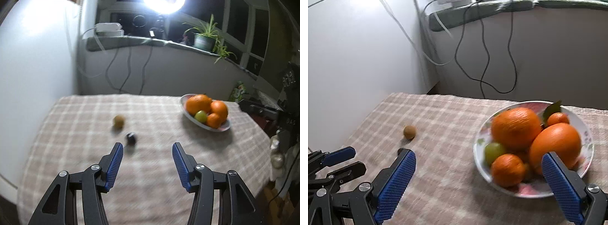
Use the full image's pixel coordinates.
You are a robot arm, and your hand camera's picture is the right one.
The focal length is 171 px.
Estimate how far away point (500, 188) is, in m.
0.186
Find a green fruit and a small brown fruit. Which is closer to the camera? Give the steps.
Green fruit: pixel (494, 150), depth ≈ 21.5 cm
Small brown fruit: pixel (410, 132), depth ≈ 33.0 cm
Comparison: 21.5 < 33.0
Answer: green fruit
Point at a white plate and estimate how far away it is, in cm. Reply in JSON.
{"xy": [585, 166], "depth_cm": 17.7}
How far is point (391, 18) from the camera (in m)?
0.502
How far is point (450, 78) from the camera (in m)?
0.759
